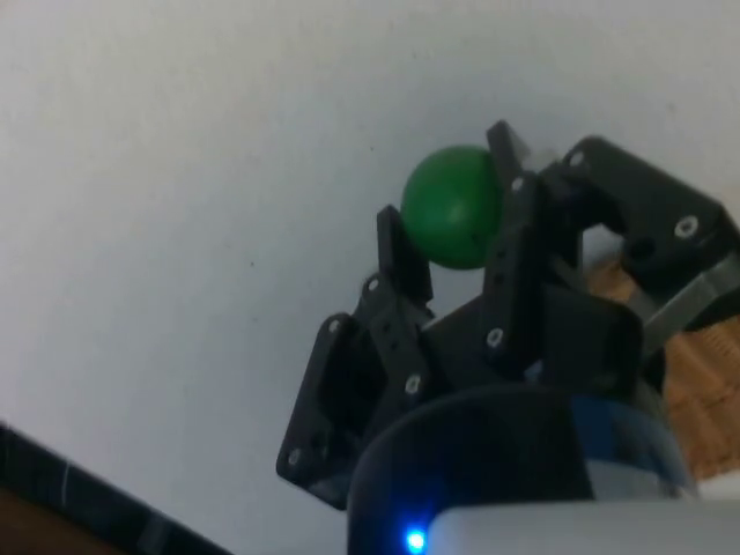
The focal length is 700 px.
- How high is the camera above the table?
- The camera is at 34.5 centimetres.
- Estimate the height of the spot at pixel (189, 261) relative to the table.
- Its height is 0.0 centimetres.
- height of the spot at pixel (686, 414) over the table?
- It's 1.7 centimetres up.
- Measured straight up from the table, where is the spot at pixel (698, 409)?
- It's 1.7 centimetres up.
